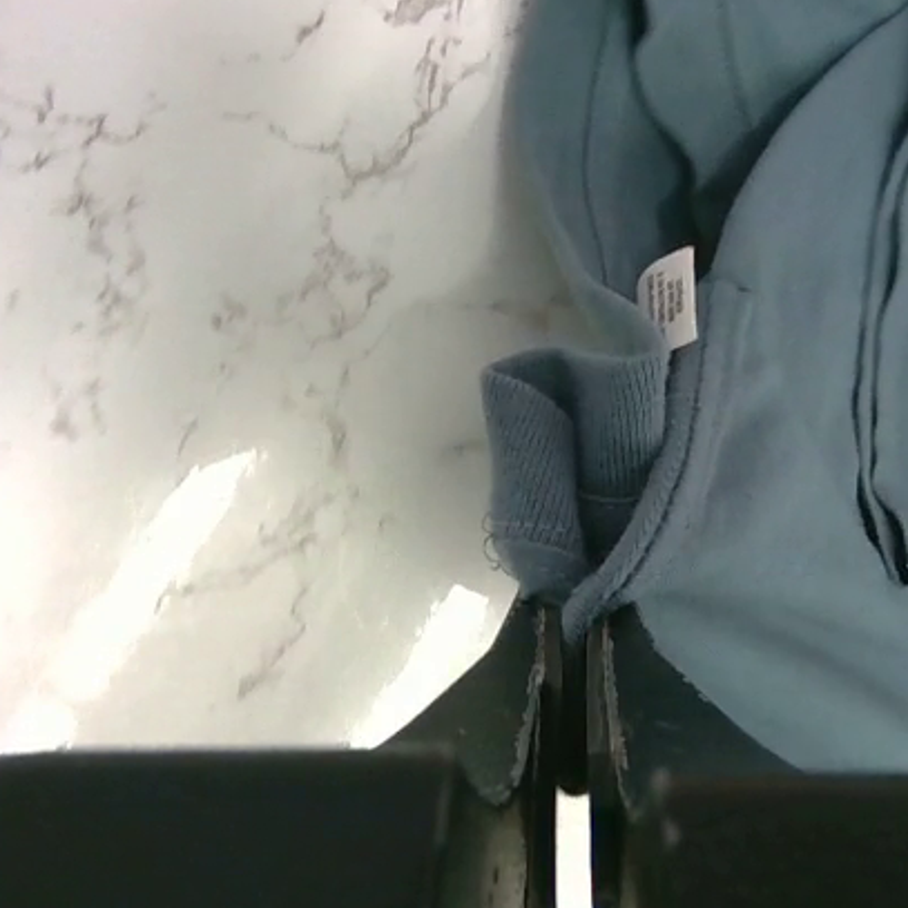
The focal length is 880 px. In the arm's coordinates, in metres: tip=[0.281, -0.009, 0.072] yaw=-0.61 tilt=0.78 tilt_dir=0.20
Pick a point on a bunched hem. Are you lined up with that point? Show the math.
Bunched hem: pixel (574, 583)
Going straight down, the gripper lands at: (413, 484)
Error right in the picture ≈ -0.006 m, after correcting for the viewing angle (in raw pixels, the point is right of the landing spot)
Error up in the picture ≈ 0.007 m, after correcting for the viewing angle (in raw pixels, the point is below the landing spot)
Picture right, in the arm's axes = (cos(yaw), sin(yaw)) = (cos(-0.61), sin(-0.61)) = (0.820, -0.573)
Picture up, in the arm's axes = (-sin(yaw), cos(yaw)) = (0.573, 0.820)
Move = error right × picture right + error up × picture up = -0.006 × (0.820, -0.573) + 0.007 × (0.573, 0.820) = (-0.001, 0.009) m
New position = tip + move = (0.281, -0.009) + (-0.001, 0.009) = (0.280, 0.000) m
Distance to move = √((-0.001)² + 0.009²) = 0.009 m
Lined up (within 0.02 m)? 0.009 < 0.02, so yes
